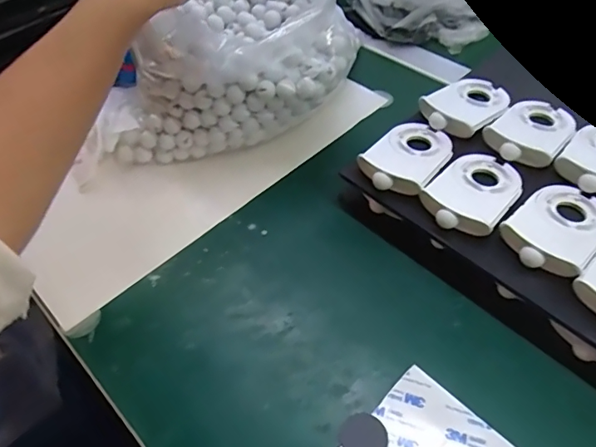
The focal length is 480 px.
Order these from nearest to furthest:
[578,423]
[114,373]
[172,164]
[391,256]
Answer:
[578,423] → [114,373] → [391,256] → [172,164]

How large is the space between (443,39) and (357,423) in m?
0.48

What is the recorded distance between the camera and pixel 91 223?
0.46m

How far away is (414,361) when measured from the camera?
33.1 centimetres

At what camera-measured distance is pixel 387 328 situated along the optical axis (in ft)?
1.14

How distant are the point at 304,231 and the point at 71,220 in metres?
0.22

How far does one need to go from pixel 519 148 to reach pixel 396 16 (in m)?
0.29

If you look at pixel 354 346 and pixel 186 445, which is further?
pixel 354 346

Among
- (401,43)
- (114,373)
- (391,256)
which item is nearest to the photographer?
(114,373)

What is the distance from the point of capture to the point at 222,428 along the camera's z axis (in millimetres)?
312

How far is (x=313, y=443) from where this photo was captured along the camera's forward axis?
0.30 m

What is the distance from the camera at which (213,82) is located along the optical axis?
1.336 feet

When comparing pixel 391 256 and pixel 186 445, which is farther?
pixel 391 256

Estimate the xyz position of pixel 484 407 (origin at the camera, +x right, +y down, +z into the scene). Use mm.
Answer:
(119, 118, 310)

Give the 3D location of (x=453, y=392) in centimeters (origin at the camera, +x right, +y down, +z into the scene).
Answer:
(10.2, 11.1, 31.7)

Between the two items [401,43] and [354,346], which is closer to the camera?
[354,346]

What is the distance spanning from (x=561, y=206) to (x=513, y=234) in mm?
54

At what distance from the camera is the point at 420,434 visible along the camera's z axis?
303mm

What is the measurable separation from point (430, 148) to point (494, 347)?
171 mm

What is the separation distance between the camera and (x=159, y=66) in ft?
1.39

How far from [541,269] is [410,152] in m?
0.14

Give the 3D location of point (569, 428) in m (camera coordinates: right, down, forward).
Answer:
(0.169, 0.128, 0.301)

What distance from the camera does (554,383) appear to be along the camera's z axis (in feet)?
1.05
